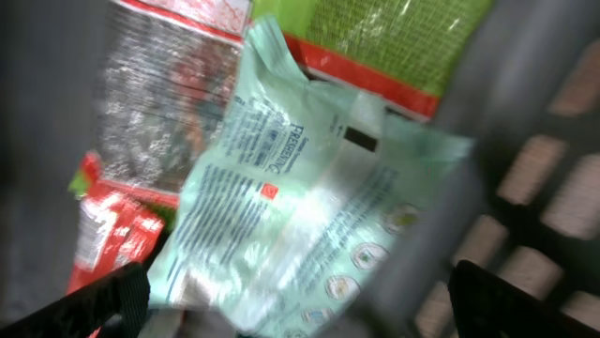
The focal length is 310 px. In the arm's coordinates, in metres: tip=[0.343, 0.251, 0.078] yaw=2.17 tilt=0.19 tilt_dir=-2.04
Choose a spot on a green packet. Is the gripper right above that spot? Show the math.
Green packet: pixel (315, 178)
Going straight down, the gripper lands at: (309, 206)
Gap right in the picture: about 0.002 m
Gap up in the picture: about 0.013 m
Picture right, in the arm's axes = (cos(yaw), sin(yaw)) = (cos(2.17), sin(2.17)) = (-0.564, 0.826)
Picture up, in the arm's axes = (-sin(yaw), cos(yaw)) = (-0.826, -0.564)
Move = gap right * picture right + gap up * picture up = 0.002 * (-0.564, 0.826) + 0.013 * (-0.826, -0.564) = (-0.012, -0.006) m
Target = tip + move = (0.343, 0.251) + (-0.012, -0.006) = (0.331, 0.245) m
Distance to move = sqrt((-0.012)^2 + (-0.006)^2) = 0.013 m
Lined up (within 0.02 m)? 0.013 < 0.02, so yes
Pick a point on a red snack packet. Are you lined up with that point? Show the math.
Red snack packet: pixel (119, 225)
Going straight down, the gripper lands at: (309, 206)
Gap right in the picture: about -0.106 m
Gap up in the picture: about -0.019 m
Picture right, in the arm's axes = (cos(yaw), sin(yaw)) = (cos(2.17), sin(2.17)) = (-0.564, 0.826)
Picture up, in the arm's axes = (-sin(yaw), cos(yaw)) = (-0.826, -0.564)
Move = gap right * picture right + gap up * picture up = -0.106 * (-0.564, 0.826) + (-0.019) * (-0.826, -0.564) = (0.075, -0.077) m
Target = tip + move = (0.343, 0.251) + (0.075, -0.077) = (0.418, 0.174) m
Distance to move = sqrt(0.075^2 + (-0.077)^2) = 0.107 m
Lined up (within 0.02 m)? 0.107 >= 0.02, so no
